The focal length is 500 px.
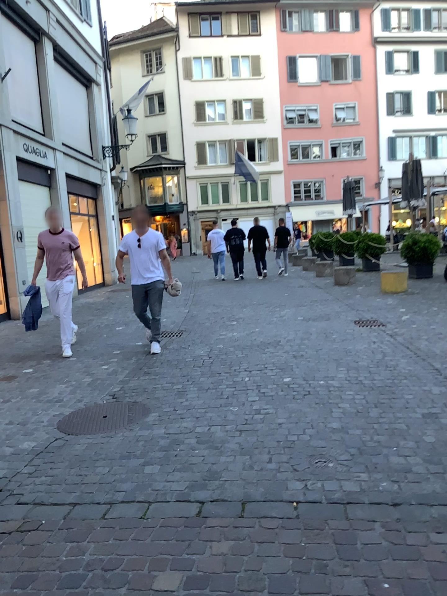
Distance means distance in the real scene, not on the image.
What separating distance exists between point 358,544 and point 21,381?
3.83m

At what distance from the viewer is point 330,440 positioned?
3.06 metres

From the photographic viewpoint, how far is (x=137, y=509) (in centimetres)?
244

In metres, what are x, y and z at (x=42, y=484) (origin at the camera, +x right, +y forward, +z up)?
(-1.03, 2.82, -1.10)

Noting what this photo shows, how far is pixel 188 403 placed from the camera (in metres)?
4.01

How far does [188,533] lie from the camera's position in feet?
7.18

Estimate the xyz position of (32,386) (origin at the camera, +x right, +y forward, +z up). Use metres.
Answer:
(-1.81, 4.73, -0.91)

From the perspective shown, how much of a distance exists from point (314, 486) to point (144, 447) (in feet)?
3.87

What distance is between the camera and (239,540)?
2105 millimetres

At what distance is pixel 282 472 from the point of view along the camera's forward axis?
2.69 metres

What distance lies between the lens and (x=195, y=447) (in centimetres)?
312

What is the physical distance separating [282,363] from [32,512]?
2.87 m

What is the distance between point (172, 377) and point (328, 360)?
1529mm

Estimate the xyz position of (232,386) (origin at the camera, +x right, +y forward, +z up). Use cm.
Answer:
(9, 433, -83)

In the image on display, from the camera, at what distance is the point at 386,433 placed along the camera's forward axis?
310cm

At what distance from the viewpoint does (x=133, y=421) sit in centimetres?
369

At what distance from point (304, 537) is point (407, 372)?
2.61m
